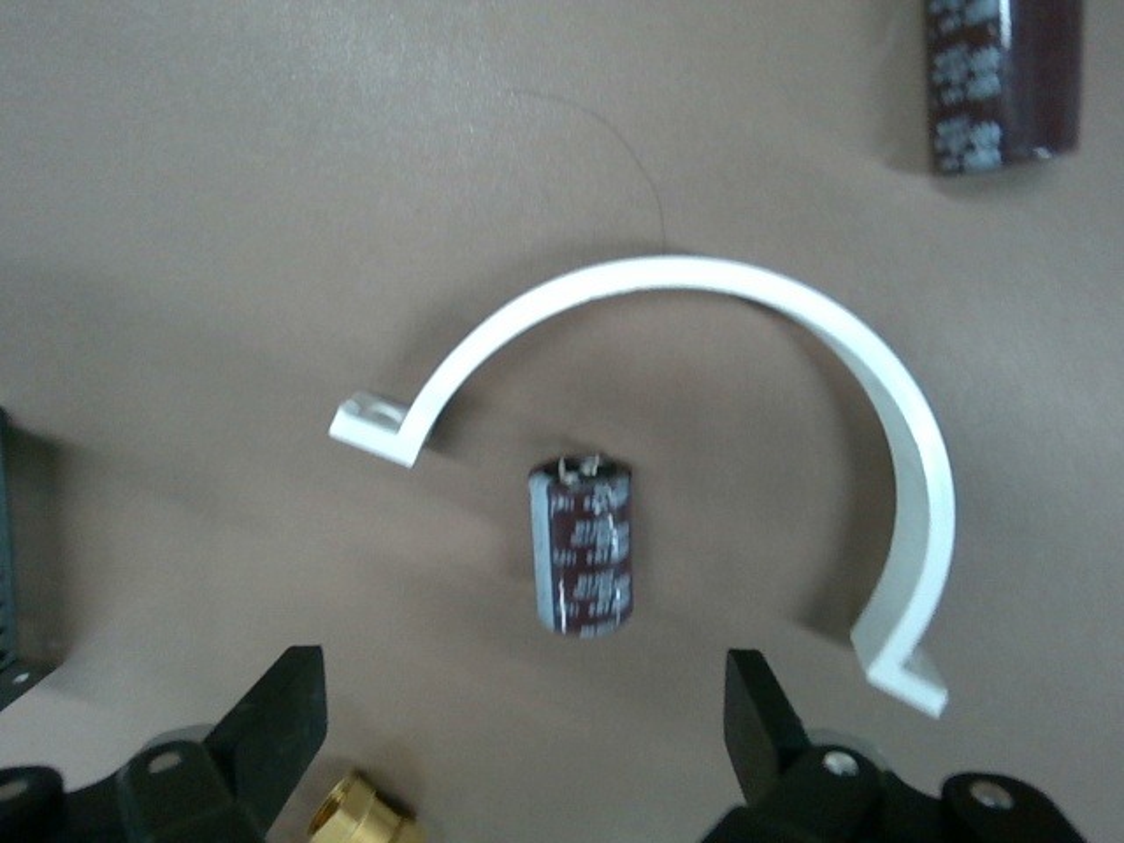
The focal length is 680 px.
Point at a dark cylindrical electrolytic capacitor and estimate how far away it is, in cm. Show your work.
Pixel: (580, 492)
Opposite edges: (579, 457), (582, 636)
Span in the image = sqrt((582 - 579)^2 + (636 - 457)^2) = 179 px
Real span: about 5.2 cm
Depth = focal length * real span / span in the image = 680 * 5.2 / 179 = 19.8 cm
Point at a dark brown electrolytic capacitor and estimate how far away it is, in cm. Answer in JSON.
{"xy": [1005, 57], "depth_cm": 15.6}
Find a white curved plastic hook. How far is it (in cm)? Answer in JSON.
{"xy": [389, 429], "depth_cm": 18.8}
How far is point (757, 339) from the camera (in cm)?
20.1
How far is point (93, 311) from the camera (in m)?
0.21
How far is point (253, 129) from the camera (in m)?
0.19
